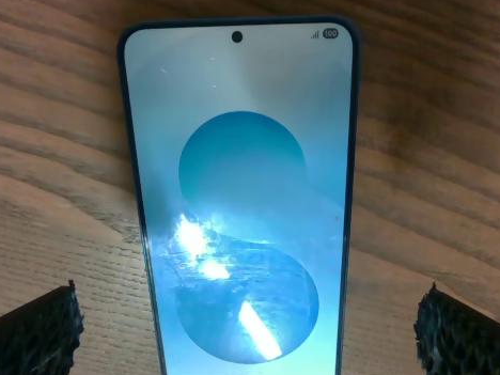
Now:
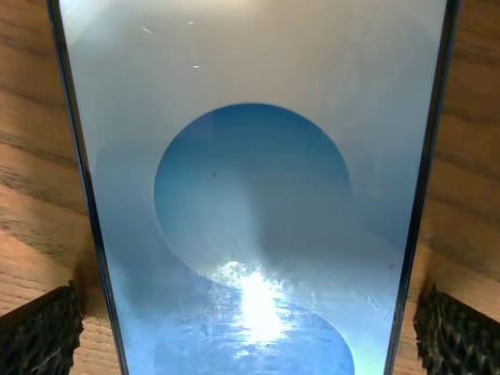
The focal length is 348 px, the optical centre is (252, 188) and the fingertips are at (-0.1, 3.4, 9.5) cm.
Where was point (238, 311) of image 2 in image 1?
[235, 255]
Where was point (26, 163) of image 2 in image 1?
[91, 156]
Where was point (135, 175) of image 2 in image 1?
[166, 159]
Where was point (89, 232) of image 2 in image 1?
[133, 202]
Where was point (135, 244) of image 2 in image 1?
[164, 208]
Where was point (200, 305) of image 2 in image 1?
[208, 250]
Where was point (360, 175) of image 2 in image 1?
[311, 156]
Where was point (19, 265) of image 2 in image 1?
[80, 229]
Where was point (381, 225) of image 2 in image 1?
[327, 190]
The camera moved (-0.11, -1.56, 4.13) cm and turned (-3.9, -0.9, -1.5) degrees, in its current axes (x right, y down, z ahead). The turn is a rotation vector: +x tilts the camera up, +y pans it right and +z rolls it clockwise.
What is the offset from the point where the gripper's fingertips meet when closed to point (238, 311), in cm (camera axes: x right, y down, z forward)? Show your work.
Same point in image 1: (235, 255)
Lens distortion: small
With the camera's turn undone = (235, 255) rotated by (3.9, 0.9, 1.5) degrees = (239, 230)
Shift in y = 230 - 311 = -81 px
Pixels from centre = 230 - 188 = 42 px
Depth = (focal length · move down - pixels from centre · move ahead) / shift = (348 · (-1.56) - 42 · 4.13) / (-81) = (-542.88 - 173.46) / (-81) = -716.34 / (-81) = 8.8 cm
Right of the camera = (x - centre x) · depth / focal length = (238 - 252) · 8.8 / 348 = -0.4 cm
Down from the camera = (y - centre y) · depth / focal length = (311 - 188) · 8.8 / 348 = 3.1 cm
Offset = (right, down, depth) - fingertips = (-0.4, 3.1, 8.8) - (-0.1, 3.4, 9.5) = (-0.3, -0.3, -0.7) cm
Is that point where the fingertips would close? yes
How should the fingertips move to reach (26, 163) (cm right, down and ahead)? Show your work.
Same point in image 1: (91, 156)
Lens distortion: small
With the camera's turn undone = (91, 156) rotated by (3.9, 0.9, 1.5) degrees = (97, 128)
Shift in x = 97 - 26 = 71 px
Pixels from centre = 97 - 252 = -155 px
Depth = (focal length · move right - pixels from centre · move ahead) / shift = (348 · (-0.11) - (-155) · 4.13) / 71 = (-38.28 - (-640.15)) / 71 = 601.87 / 71 = 8.5 cm
Right of the camera = (x - centre x) · depth / focal length = (26 - 252) · 8.5 / 348 = -5.5 cm
Down from the camera = (y - centre y) · depth / focal length = (163 - 188) · 8.5 / 348 = -0.6 cm
Offset = (right, down, depth) - fingertips = (-5.5, -0.6, 8.5) - (-0.1, 3.4, 9.5) = (-5.4, -4.0, -1.0) cm
Is that point where the fingertips would close? no
